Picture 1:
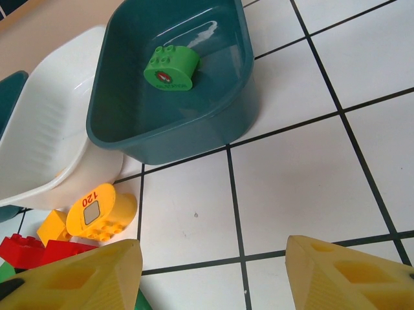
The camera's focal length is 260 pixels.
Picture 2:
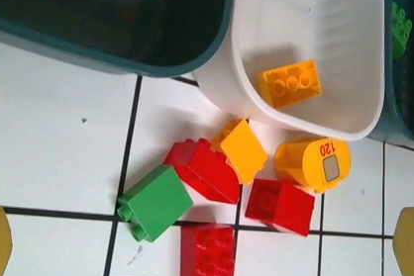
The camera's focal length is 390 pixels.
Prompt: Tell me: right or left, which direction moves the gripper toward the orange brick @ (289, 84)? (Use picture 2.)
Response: Right

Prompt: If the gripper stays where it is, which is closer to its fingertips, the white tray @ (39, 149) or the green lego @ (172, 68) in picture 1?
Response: The green lego

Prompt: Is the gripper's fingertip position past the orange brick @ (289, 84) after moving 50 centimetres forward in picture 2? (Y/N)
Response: Y

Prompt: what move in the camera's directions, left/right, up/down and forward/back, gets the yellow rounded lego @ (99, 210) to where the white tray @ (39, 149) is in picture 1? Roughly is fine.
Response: Left 14 centimetres / up 6 centimetres / forward 12 centimetres

